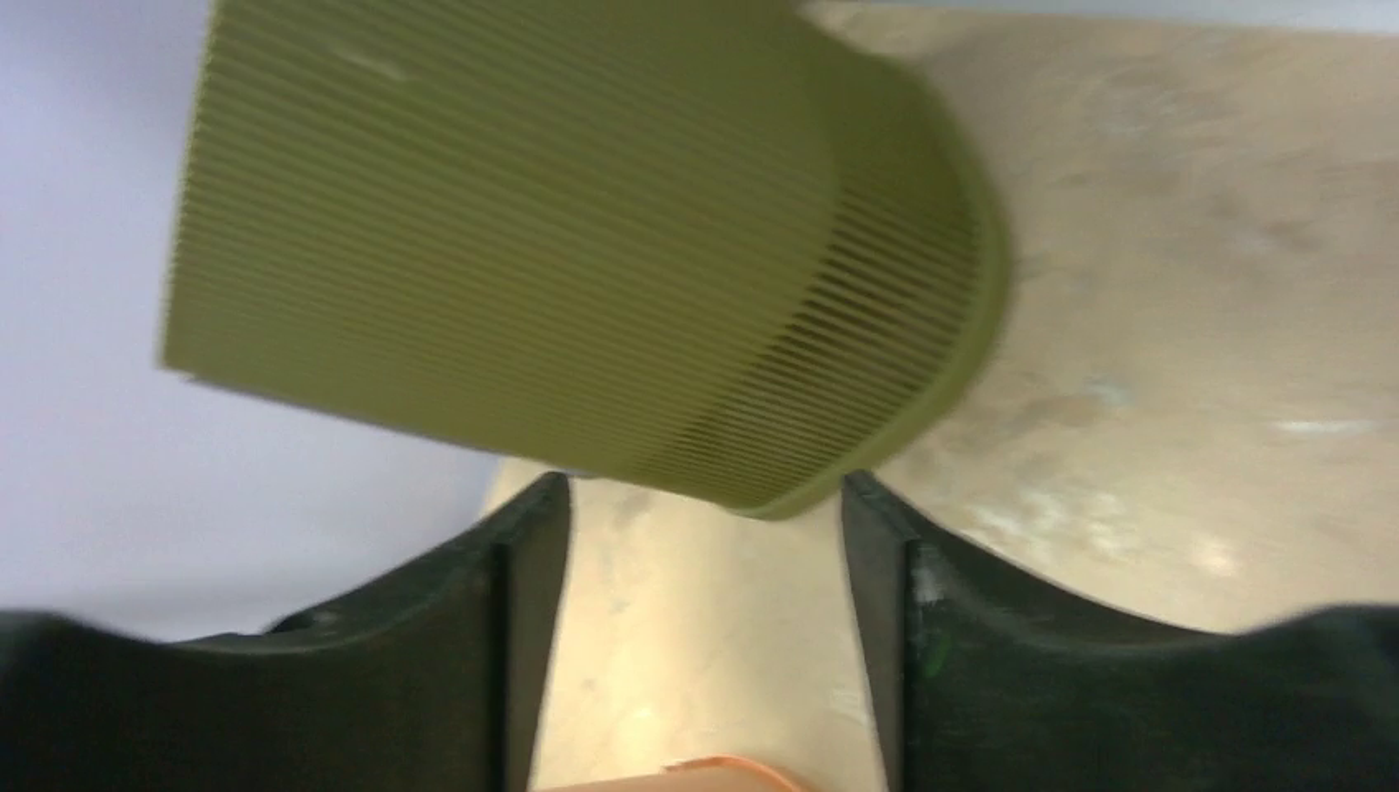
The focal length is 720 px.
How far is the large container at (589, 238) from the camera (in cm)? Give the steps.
True span ≈ 29.8 cm
Edges: (195, 118), (998, 313)
Apparent span = √((998 - 195)² + (313 - 118)²) = 826 px
Distance = focal length · true span / apparent span = 720 · 29.8 / 826 = 26.0 cm
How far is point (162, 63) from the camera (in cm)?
56.6
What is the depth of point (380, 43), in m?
0.189
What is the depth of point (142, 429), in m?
0.682
